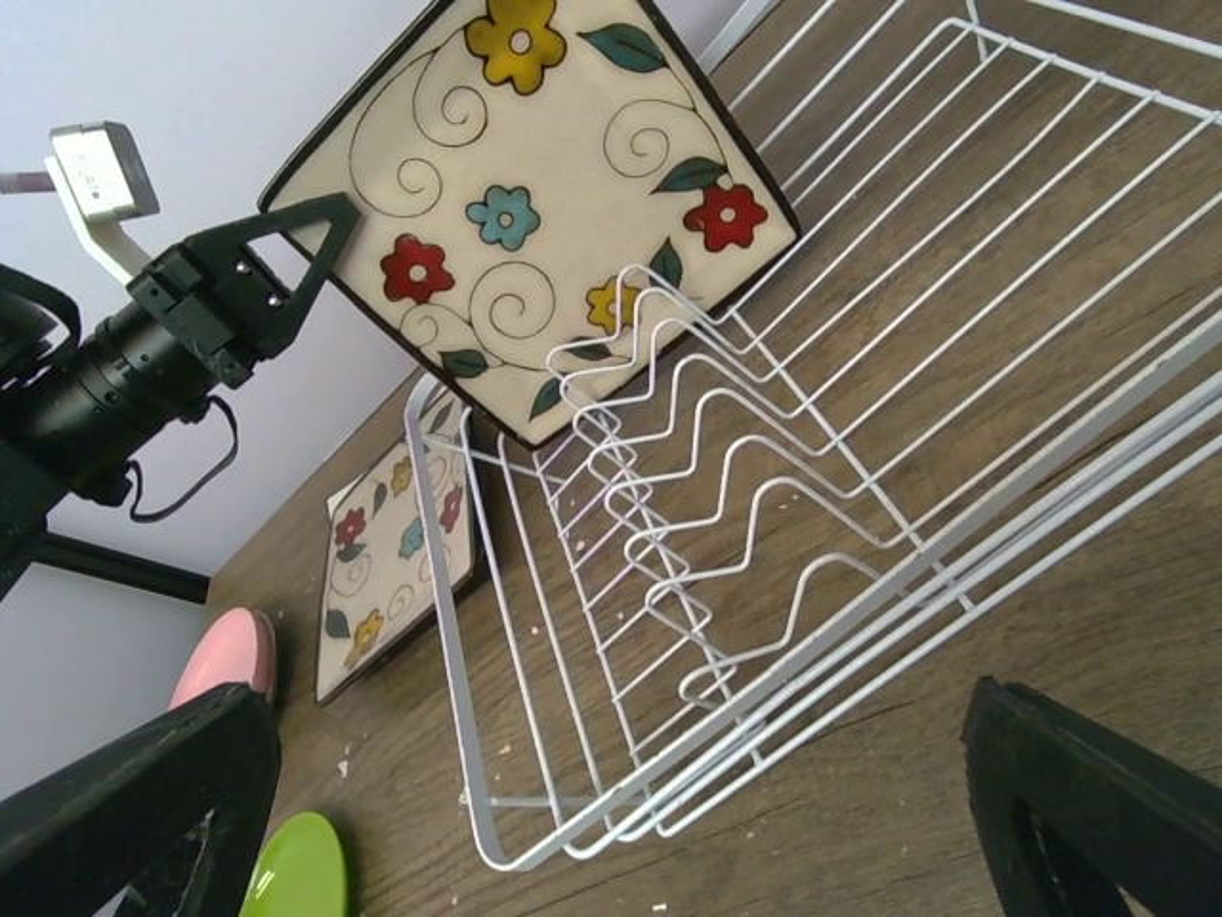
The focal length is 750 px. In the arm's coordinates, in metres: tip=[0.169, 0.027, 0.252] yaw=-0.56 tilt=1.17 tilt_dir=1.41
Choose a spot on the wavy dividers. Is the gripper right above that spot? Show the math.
Wavy dividers: at (753, 518)
Where the gripper would land: (1115, 862)
Offset right in the picture ≈ -0.116 m
Offset up in the picture ≈ 0.166 m
Picture right, in the arm's axes = (cos(yaw), sin(yaw)) = (cos(-0.56), sin(-0.56)) = (0.847, -0.531)
Picture up, in the arm's axes = (-sin(yaw), cos(yaw)) = (0.531, 0.847)
Move = offset right * picture right + offset up * picture up = -0.116 * (0.847, -0.531) + 0.166 * (0.531, 0.847) = (-0.010, 0.202) m
Target = tip + move = (0.169, 0.027) + (-0.010, 0.202) = (0.159, 0.229) m
Distance to move = sqrt((-0.010)^2 + 0.202^2) = 0.202 m
Lined up (within 0.02 m)? 0.202 >= 0.02, so no
